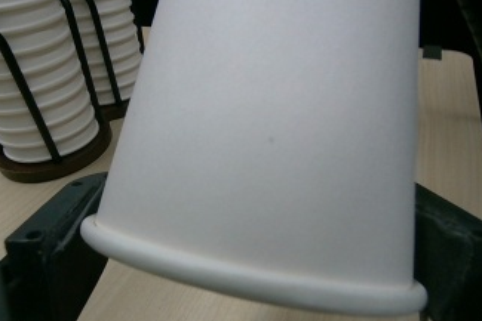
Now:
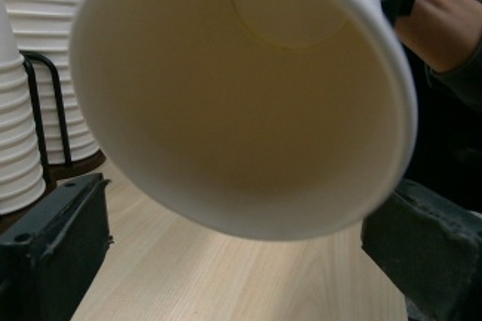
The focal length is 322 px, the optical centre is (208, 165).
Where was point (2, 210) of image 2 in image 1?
[61, 152]
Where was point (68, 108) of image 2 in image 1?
[112, 44]
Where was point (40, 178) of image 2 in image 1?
[93, 118]
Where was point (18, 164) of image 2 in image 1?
[70, 105]
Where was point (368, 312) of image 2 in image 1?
hidden
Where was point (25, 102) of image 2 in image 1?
[67, 40]
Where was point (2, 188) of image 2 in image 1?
[58, 130]
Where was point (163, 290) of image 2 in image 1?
hidden
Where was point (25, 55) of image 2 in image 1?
out of view
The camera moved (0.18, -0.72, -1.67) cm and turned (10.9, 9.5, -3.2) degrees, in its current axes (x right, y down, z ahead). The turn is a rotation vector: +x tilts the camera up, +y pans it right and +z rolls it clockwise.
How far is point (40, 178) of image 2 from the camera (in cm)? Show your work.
Same point in image 1: (93, 118)
Lens distortion: small
Without the rotation = (93, 118) rotated by (-10.9, -9.5, 3.2) degrees = (31, 170)
Parallax in x = 31 - 40 = -9 px, too small to triangulate
Depth by eye ≈ 29.0 cm
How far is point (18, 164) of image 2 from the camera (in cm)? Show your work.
Same point in image 1: (70, 105)
Lens distortion: small
Without the rotation = (70, 105) rotated by (-10.9, -9.5, 3.2) degrees = (7, 155)
Parallax in x = 7 - 18 = -11 px
Pixels from centre = 7 - 208 = -201 px
Depth = (focal length * move right - pixels from centre * move ahead) / parallax = (322 * 0.18 - (-201) * (-1.67)) / (-11) = (57.96 - 335.67) / (-11) = -277.71 / (-11) = 25.2 cm
